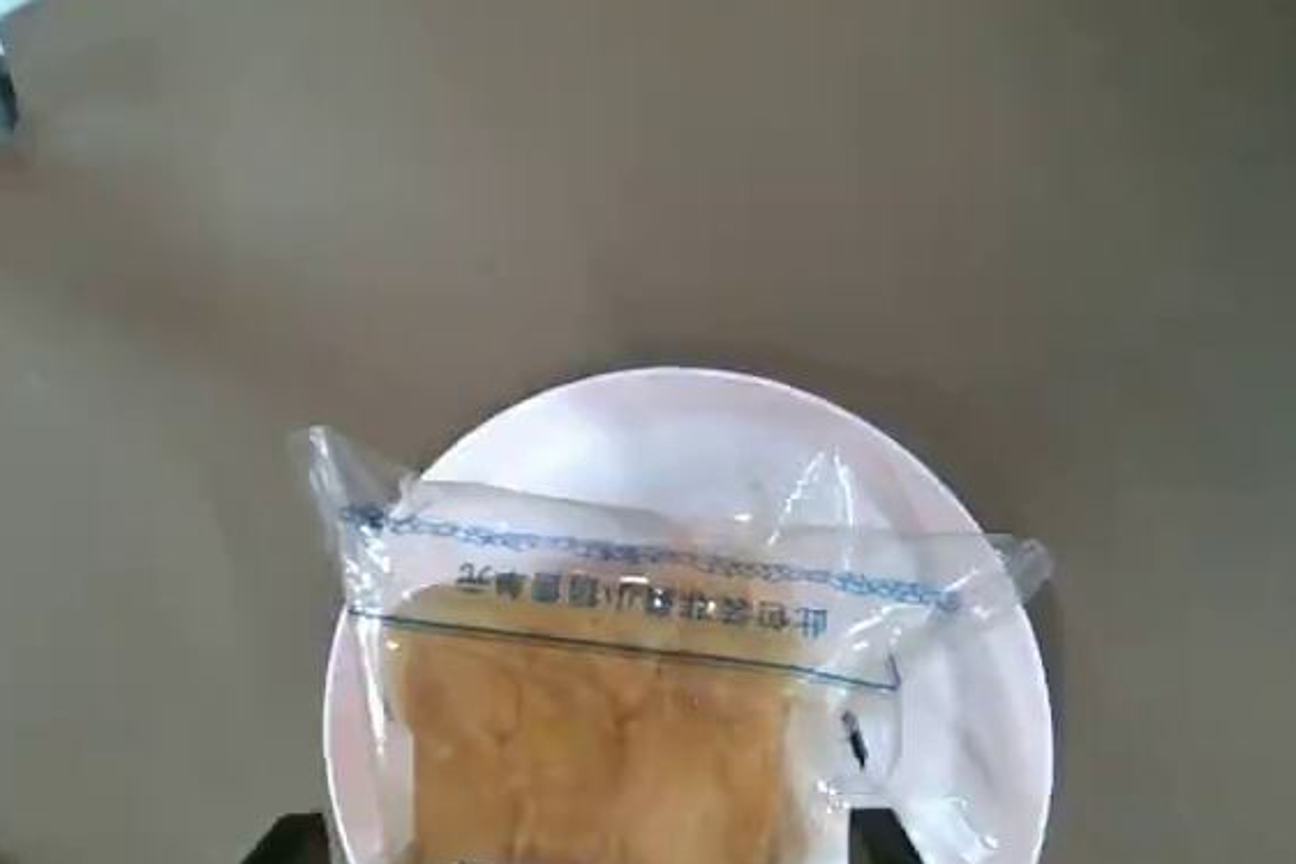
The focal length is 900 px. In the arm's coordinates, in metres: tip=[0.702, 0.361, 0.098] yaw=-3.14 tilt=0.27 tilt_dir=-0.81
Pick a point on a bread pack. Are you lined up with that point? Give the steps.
Bread pack: at (597, 775)
Where the gripper would land: (624, 787)
Error right in the picture ≈ -0.005 m
Error up in the picture ≈ 0.002 m
Picture right, in the arm's axes = (cos(yaw), sin(yaw)) = (cos(-3.14), sin(-3.14)) = (-1.000, -0.002)
Picture up, in the arm's axes = (-sin(yaw), cos(yaw)) = (0.002, -1.000)
Move = error right × picture right + error up × picture up = -0.005 × (-1.000, -0.002) + 0.002 × (0.002, -1.000) = (0.005, -0.002) m
Target = tip + move = (0.702, 0.361) + (0.005, -0.002) = (0.707, 0.359) m
Distance to move = √(0.005² + (-0.002)²) = 0.005 m
Lined up (within 0.02 m)? 0.005 < 0.02, so yes
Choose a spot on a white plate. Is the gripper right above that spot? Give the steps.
White plate: at (999, 742)
Where the gripper would land: (624, 787)
Error right in the picture ≈ 0.080 m
Error up in the picture ≈ 0.002 m
Picture right, in the arm's axes = (cos(yaw), sin(yaw)) = (cos(-3.14), sin(-3.14)) = (-1.000, -0.002)
Picture up, in the arm's axes = (-sin(yaw), cos(yaw)) = (0.002, -1.000)
Move = error right × picture right + error up × picture up = 0.080 × (-1.000, -0.002) + 0.002 × (0.002, -1.000) = (-0.080, -0.002) m
Target = tip + move = (0.702, 0.361) + (-0.080, -0.002) = (0.622, 0.359) m
Distance to move = √((-0.080)² + (-0.002)²) = 0.080 m
Lined up (within 0.02 m)? 0.080 ≥ 0.02, so no
